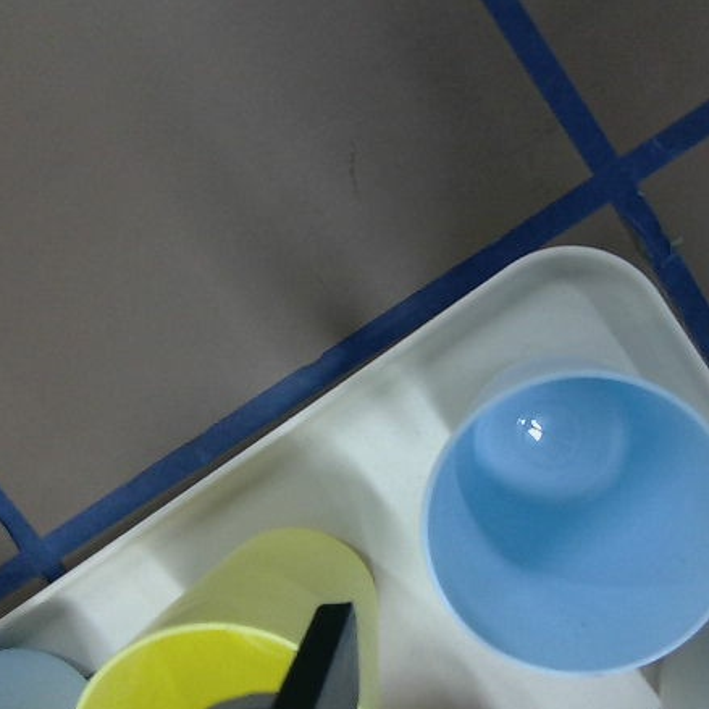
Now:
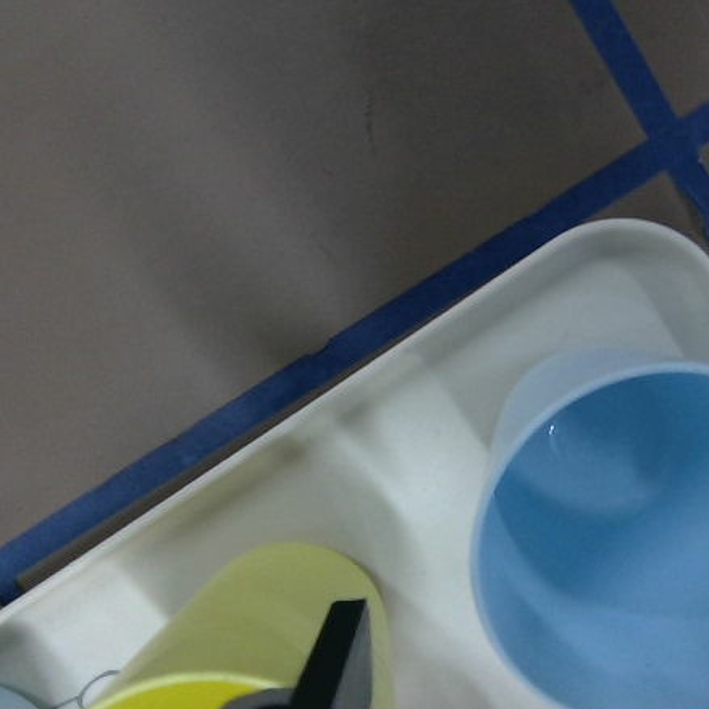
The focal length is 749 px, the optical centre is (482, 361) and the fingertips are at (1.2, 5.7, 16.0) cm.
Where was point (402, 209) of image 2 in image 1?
[383, 240]
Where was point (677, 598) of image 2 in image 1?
[615, 571]
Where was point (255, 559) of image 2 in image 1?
[262, 543]
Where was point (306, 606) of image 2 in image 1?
[303, 581]
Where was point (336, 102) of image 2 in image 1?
[323, 152]
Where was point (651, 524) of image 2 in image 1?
[596, 508]
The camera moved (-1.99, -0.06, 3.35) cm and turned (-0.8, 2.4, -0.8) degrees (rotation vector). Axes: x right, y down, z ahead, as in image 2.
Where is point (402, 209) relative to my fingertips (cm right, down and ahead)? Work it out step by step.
Match in image 1: (383, 240)
Lens distortion: small
With the camera's turn undone = (383, 240) rotated by (0.8, -2.4, 0.8) degrees = (352, 227)
Parallax in x = 352 − 402 = -50 px
Pixels from centre = 352 − 482 = -130 px
Depth = (focal length × move right − pixels from centre × move ahead) ÷ parallax = (749 × (-1.99) − (-130) × 3.35) ÷ (-50) = (-1490.51 − (-435.5)) ÷ (-50) = -1055.01 ÷ (-50) = 21.1 cm
Right of the camera = (x − centre x) × depth ÷ focal length = (402 − 482) × 21.1 ÷ 749 = -2.3 cm
Down from the camera = (y − centre y) × depth ÷ focal length = (209 − 361) × 21.1 ÷ 749 = -4.3 cm
Offset = (right, down, depth) − fingertips = (-2.3, -4.3, 21.1) − (1.2, 5.7, 16.0) = (-3.5, -10.0, 5.1) cm
Is that point where the fingertips would close? no
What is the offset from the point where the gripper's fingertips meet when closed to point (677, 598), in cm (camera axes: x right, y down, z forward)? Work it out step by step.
Match in image 1: (615, 571)
Lens distortion: small
With the camera's turn undone = (615, 571) rotated by (0.8, -2.4, 0.8) degrees = (580, 560)
Parallax in x = 580 − 677 = -97 px
Pixels from centre = 580 − 482 = 98 px
Depth = (focal length × move right − pixels from centre × move ahead) ÷ parallax = (749 × (-1.99) − 98 × 3.35) ÷ (-97) = (-1490.51 − 328.3) ÷ (-97) = -1818.81 ÷ (-97) = 18.8 cm
Right of the camera = (x − centre x) × depth ÷ focal length = (677 − 482) × 18.8 ÷ 749 = 4.9 cm
Down from the camera = (y − centre y) × depth ÷ focal length = (598 − 361) × 18.8 ÷ 749 = 5.9 cm
Offset = (right, down, depth) − fingertips = (4.9, 5.9, 18.8) − (1.2, 5.7, 16.0) = (3.7, 0.2, 2.8) cm
Is that point where the fingertips would close? no
